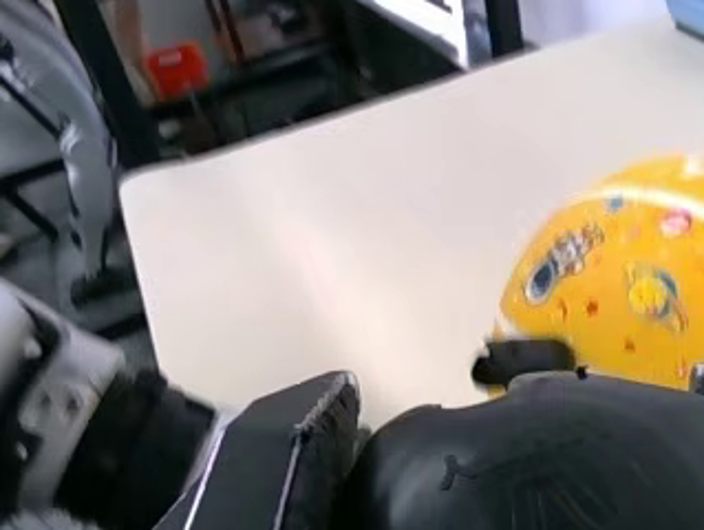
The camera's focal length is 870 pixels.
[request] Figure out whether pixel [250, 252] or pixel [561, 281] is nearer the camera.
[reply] Pixel [561, 281]
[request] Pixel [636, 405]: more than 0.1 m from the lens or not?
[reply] No
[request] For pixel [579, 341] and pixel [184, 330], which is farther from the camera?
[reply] Pixel [184, 330]
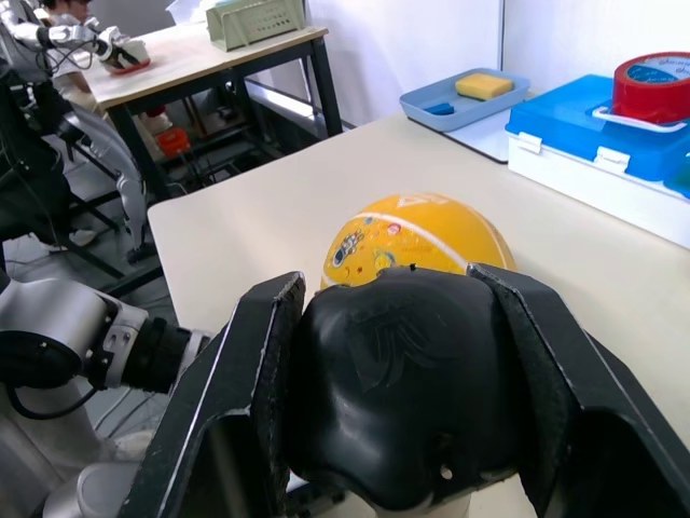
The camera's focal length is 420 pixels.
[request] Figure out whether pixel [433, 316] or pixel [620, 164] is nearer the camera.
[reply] Pixel [433, 316]
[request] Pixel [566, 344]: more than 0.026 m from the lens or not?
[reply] Yes
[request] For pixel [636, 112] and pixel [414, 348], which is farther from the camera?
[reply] Pixel [636, 112]
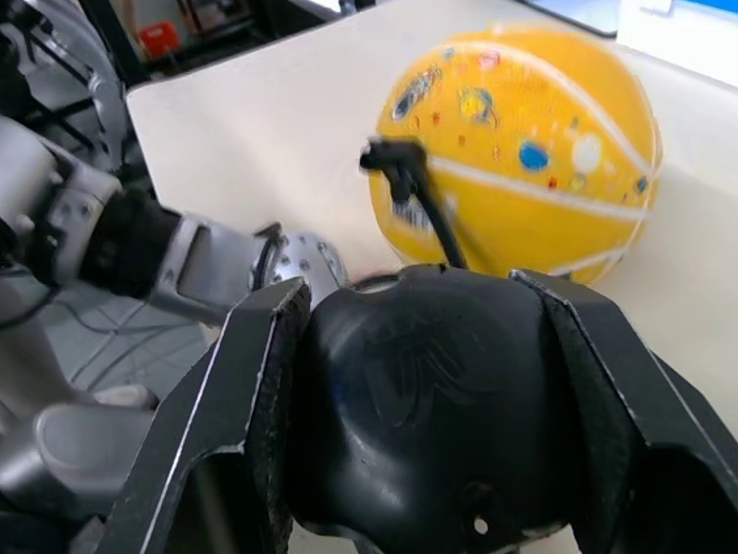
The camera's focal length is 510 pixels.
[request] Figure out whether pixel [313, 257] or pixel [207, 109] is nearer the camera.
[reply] Pixel [313, 257]
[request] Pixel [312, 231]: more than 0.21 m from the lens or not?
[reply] Yes
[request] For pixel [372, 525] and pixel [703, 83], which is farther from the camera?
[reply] Pixel [703, 83]
